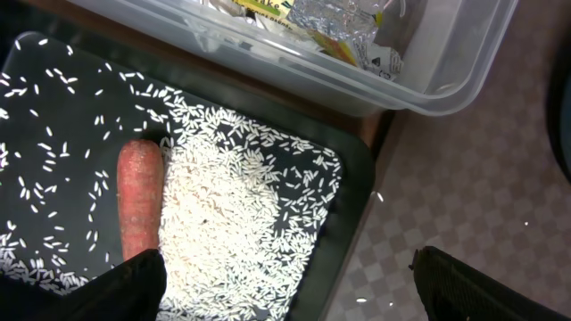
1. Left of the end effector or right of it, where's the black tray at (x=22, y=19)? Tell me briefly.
That's left.
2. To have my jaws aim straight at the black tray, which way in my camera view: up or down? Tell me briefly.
Direction: up.
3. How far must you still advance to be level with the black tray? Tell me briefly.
Approximately 5.8 inches.
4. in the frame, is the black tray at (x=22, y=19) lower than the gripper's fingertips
No.
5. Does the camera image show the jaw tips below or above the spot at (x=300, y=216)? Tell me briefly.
In the camera image, the jaw tips are below the spot at (x=300, y=216).
